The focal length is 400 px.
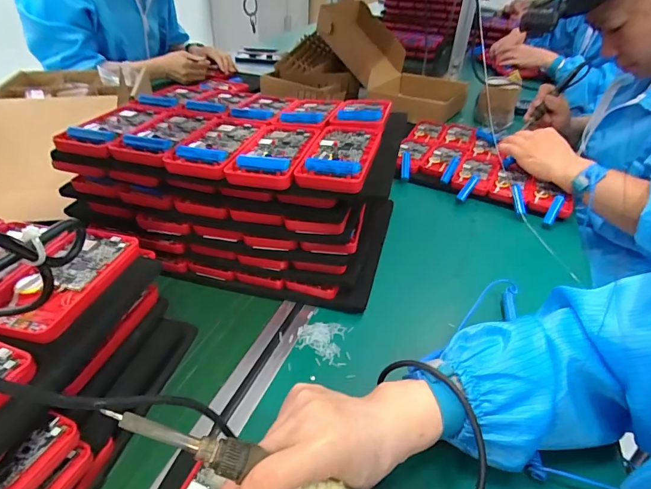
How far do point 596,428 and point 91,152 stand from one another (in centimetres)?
51.8

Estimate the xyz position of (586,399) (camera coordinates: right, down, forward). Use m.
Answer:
(0.204, 0.122, 0.307)

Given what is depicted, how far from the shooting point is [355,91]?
1094 millimetres

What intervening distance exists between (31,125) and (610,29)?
3.014ft

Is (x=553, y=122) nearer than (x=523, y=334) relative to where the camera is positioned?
No

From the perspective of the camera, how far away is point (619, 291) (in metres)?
0.324

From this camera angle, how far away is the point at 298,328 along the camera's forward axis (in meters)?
0.428

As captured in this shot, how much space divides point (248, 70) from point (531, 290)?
1.108 meters

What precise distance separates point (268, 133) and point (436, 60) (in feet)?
4.208

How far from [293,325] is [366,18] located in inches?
38.66

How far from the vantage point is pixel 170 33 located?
4.486 feet

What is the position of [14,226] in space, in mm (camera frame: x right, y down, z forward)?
(-287, -16, 370)

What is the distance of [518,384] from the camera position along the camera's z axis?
0.929 feet

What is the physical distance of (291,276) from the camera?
0.451 m

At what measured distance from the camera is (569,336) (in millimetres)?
308

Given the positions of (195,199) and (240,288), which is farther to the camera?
(240,288)

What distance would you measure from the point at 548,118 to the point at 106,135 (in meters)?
0.776

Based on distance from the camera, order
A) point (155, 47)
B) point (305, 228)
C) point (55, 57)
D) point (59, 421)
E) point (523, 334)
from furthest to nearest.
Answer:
1. point (155, 47)
2. point (55, 57)
3. point (305, 228)
4. point (523, 334)
5. point (59, 421)

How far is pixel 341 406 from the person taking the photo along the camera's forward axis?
251mm

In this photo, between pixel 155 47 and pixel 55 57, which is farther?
pixel 155 47

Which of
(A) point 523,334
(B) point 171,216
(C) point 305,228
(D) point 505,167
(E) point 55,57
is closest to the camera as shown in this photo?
(A) point 523,334

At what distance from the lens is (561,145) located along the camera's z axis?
2.195 feet

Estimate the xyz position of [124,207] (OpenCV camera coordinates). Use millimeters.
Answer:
(-233, -41, 466)
